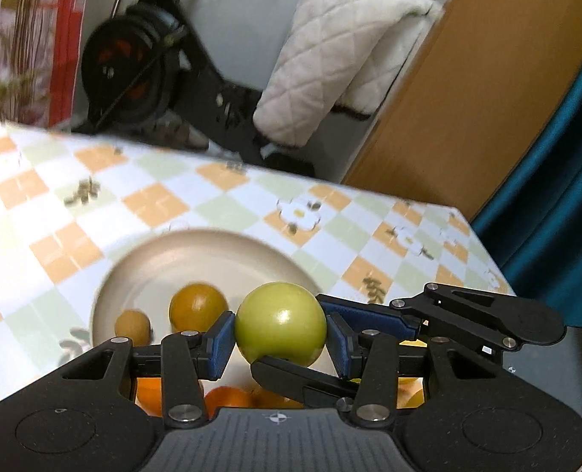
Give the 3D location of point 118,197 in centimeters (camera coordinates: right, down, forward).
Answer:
(-18.0, -4.2, 29.8)

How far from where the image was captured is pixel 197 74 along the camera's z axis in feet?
2.961

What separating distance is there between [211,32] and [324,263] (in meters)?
1.178

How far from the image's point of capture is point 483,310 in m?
0.139

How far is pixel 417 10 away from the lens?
609 mm

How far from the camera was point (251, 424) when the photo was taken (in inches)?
2.14

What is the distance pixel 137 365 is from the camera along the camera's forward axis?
0.290 feet

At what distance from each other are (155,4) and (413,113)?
0.896 m

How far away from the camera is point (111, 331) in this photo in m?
0.192

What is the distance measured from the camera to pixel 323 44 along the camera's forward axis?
63.6cm

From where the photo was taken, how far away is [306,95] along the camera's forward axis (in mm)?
700

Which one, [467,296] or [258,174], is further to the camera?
[258,174]

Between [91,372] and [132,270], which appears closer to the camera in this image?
[91,372]

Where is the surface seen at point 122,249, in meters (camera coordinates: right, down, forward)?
(-0.151, 0.011, 0.259)

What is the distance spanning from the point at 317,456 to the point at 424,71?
647 millimetres

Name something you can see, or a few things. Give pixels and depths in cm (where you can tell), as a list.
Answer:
- checked tablecloth (52,220): 24.2 cm
- beige plate (201,250): 27.5 cm
- small orange fruit (133,327): 18.8 cm
- round green fruit (281,327): 12.9 cm
- quilted white cover (329,54): 64.0 cm
- yellow fruit (414,400)

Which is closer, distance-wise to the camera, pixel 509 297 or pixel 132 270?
pixel 509 297

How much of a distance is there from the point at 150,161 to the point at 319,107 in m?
0.493
